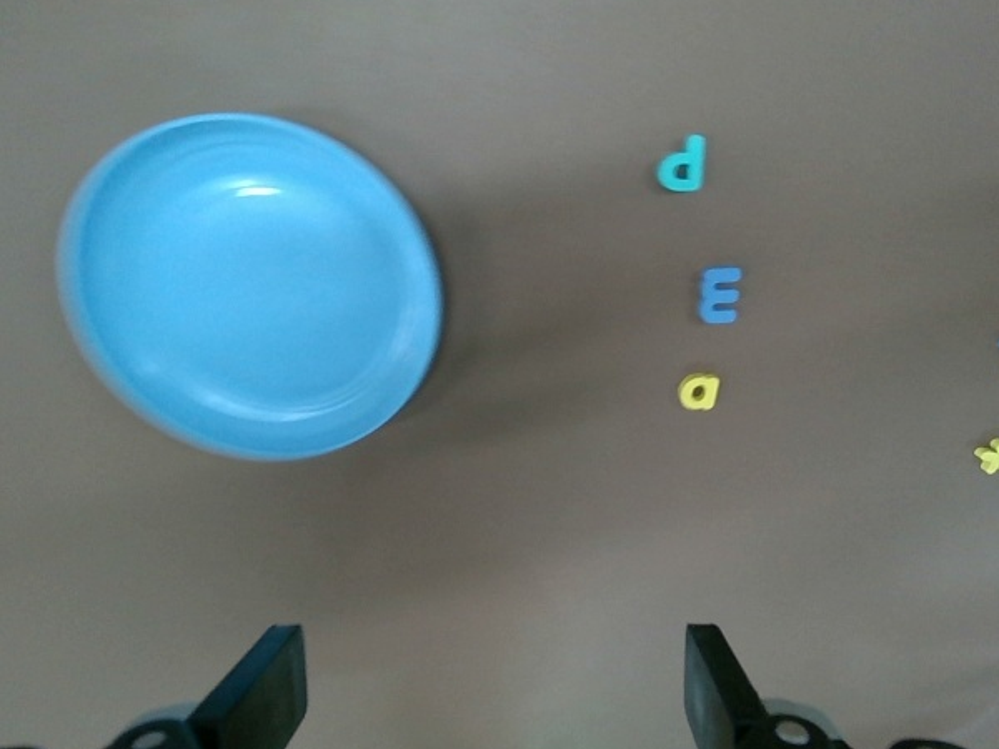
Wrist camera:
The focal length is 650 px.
Input: Does the blue plate at 250,278 lie closer than 0.1m to the tips of the claw? Return JSON.
Output: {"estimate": false}
